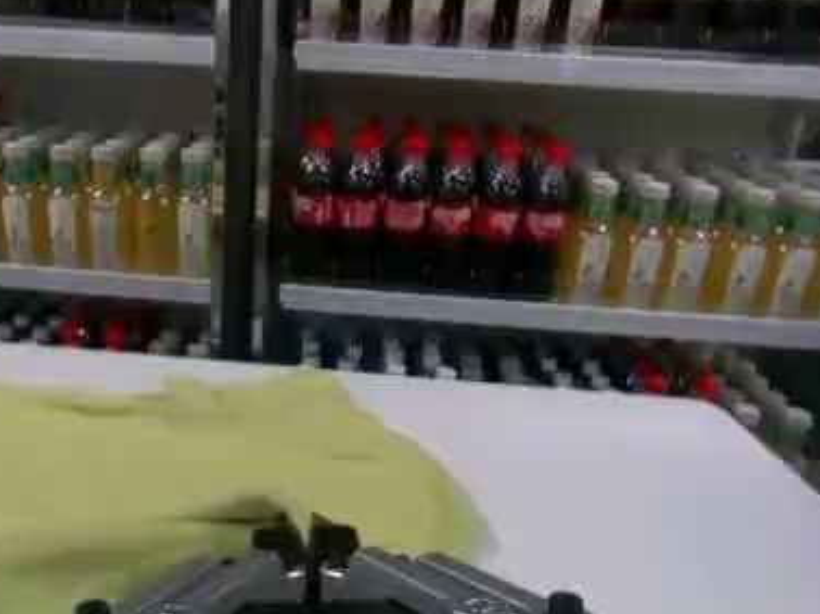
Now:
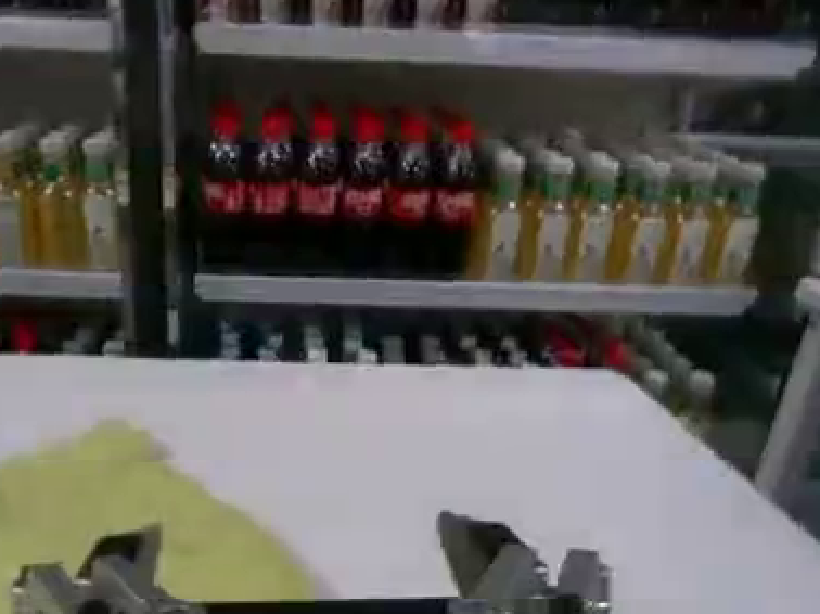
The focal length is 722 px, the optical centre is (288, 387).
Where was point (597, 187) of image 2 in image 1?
[694, 213]
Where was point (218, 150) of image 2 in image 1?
[309, 164]
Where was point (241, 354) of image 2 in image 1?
[322, 363]
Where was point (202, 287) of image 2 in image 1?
[287, 296]
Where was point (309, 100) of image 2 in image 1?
[401, 118]
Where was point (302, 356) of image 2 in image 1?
[381, 369]
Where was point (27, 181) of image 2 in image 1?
[125, 187]
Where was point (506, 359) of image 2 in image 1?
[588, 382]
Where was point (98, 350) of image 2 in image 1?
[183, 351]
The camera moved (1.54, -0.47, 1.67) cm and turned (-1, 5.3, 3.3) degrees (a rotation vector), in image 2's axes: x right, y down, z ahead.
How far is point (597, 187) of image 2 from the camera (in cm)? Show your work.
In image 1: (694, 213)
Lens distortion: small
Corrected for the turn = (694, 213) rotated by (1, -5.3, -3.3) degrees = (601, 187)
Parallax in x = 601 - 597 = 4 px, too small to triangulate
Depth by eye ≈ 107.0 cm
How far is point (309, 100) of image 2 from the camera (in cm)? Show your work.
In image 1: (401, 118)
Lens distortion: small
Corrected for the turn = (401, 118) rotated by (1, -5.3, -3.3) degrees = (318, 102)
Parallax in x = 318 - 309 = 9 px, too small to triangulate
Depth by eye ≈ 125.6 cm
